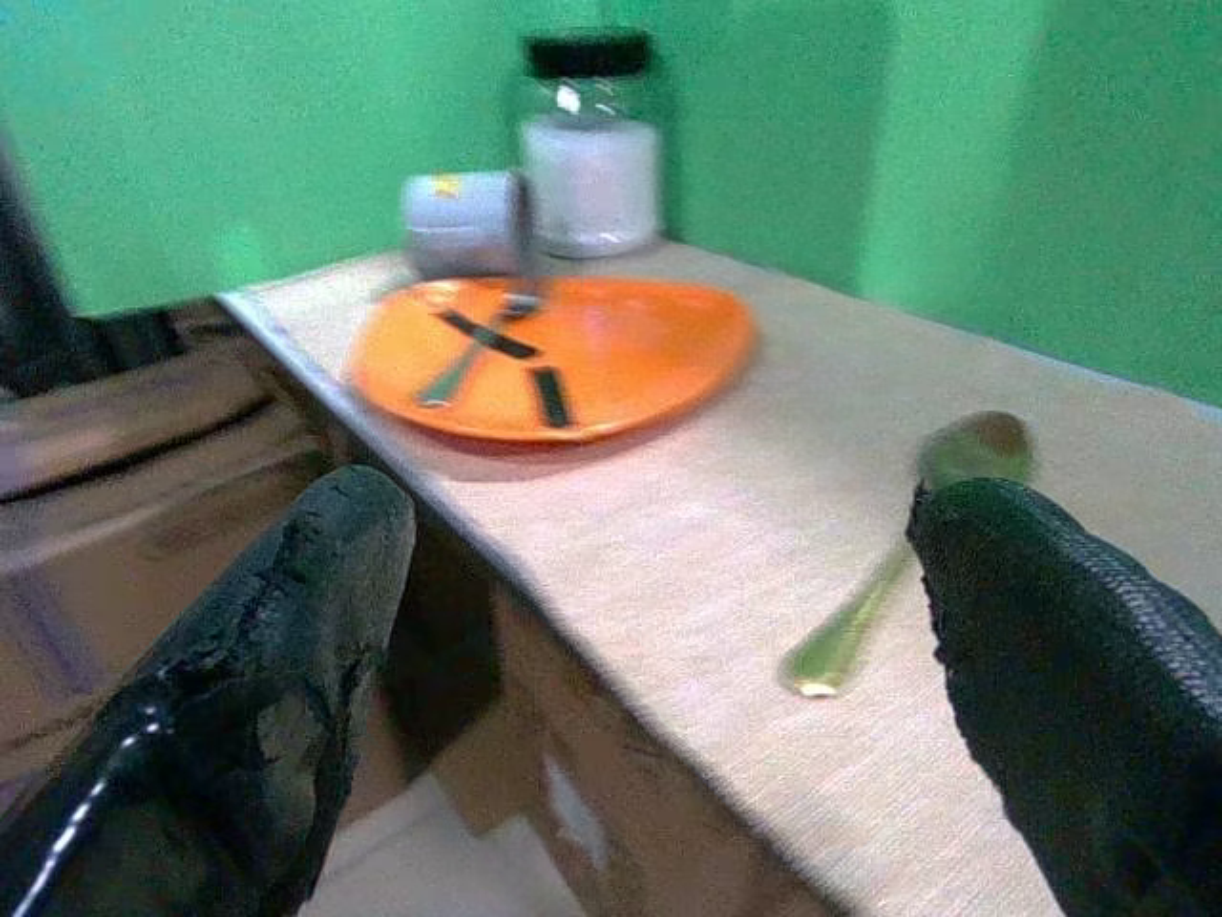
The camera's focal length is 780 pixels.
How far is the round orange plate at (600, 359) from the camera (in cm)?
41.5
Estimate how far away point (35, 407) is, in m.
0.811
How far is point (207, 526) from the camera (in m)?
0.648
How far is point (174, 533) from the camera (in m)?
0.633
